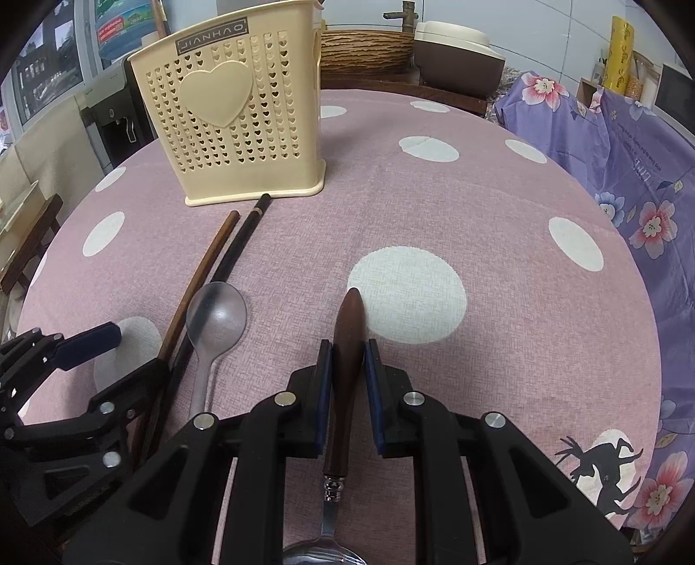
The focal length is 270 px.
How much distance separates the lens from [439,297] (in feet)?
0.498

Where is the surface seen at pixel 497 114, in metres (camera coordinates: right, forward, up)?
(0.374, 0.498, 0.416)

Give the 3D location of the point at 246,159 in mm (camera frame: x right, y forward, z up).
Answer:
(-79, 183, 94)

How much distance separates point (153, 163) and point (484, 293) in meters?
0.446

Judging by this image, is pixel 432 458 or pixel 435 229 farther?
pixel 435 229

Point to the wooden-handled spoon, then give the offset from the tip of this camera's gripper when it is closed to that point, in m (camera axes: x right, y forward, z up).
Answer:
(347, 343), offset (-0.001, -0.007, 0.007)

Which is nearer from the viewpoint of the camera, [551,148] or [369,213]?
[369,213]

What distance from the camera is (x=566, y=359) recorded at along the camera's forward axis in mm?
120

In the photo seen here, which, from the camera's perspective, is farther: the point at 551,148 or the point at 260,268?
the point at 551,148

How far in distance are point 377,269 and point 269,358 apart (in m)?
0.083

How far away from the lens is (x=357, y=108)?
363 mm

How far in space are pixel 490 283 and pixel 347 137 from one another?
0.235 m

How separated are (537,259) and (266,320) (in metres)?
0.198

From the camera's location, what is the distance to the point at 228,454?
0.212 ft

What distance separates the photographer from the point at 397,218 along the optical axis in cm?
19.5

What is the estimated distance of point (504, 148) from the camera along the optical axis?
0.295 m

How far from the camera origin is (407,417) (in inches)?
2.93

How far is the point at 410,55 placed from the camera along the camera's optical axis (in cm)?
57.2
